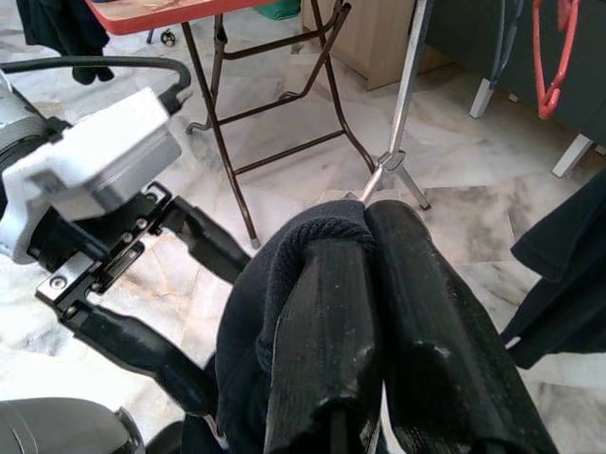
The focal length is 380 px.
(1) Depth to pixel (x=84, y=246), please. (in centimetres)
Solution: 17.2
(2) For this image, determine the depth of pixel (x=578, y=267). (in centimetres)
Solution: 52.4
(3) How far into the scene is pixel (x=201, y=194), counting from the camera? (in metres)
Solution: 1.244
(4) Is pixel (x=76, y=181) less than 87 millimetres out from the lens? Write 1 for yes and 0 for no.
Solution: 0
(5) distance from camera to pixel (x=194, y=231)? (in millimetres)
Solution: 218
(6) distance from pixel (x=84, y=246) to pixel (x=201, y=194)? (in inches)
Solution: 43.4
